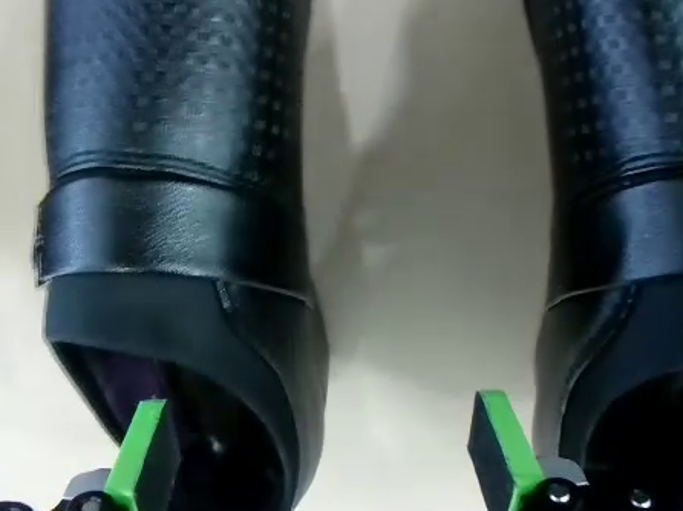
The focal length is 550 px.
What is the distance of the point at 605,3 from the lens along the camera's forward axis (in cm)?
11.1

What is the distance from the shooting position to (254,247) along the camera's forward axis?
0.13 metres

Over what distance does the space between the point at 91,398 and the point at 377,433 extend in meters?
0.15

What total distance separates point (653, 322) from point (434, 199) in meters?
0.10

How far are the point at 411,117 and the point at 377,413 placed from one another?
141 mm

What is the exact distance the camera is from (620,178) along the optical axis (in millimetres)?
114

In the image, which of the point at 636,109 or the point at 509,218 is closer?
the point at 636,109

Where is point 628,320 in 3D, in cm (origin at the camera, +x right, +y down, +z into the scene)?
(6.2, 1.4, 10.9)

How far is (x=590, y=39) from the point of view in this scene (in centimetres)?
11.6

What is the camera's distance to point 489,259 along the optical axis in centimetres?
20.6

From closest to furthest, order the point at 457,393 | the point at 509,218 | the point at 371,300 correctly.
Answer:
the point at 509,218, the point at 371,300, the point at 457,393

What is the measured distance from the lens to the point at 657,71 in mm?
105

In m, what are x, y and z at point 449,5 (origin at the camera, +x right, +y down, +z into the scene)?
(0.035, -0.079, 0.161)

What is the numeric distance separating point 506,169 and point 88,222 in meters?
0.14

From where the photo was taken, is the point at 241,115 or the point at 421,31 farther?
the point at 421,31

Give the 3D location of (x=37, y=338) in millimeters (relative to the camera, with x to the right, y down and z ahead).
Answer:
(-160, 45, 262)

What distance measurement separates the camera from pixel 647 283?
0.11m

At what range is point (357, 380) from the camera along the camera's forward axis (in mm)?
245

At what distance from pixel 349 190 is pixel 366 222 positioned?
0.56 inches

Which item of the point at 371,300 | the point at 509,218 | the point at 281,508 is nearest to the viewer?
the point at 281,508

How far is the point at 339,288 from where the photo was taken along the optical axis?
221 mm

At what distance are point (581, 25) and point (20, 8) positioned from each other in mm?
192

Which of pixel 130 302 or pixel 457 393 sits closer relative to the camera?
pixel 130 302
